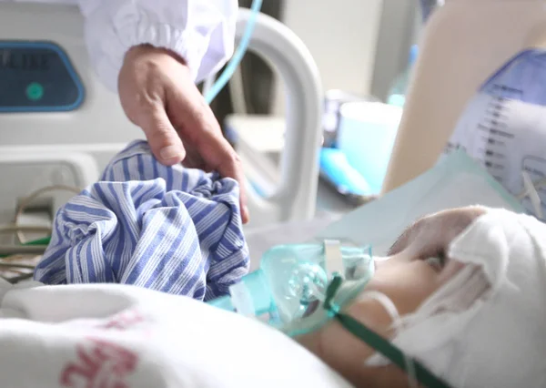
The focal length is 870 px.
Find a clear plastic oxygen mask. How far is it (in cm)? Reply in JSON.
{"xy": [299, 284], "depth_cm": 73.8}
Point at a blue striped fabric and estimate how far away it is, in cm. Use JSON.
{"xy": [149, 229], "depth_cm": 77.7}
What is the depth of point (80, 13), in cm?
97.4
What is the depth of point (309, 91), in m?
1.102
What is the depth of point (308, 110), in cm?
111.1
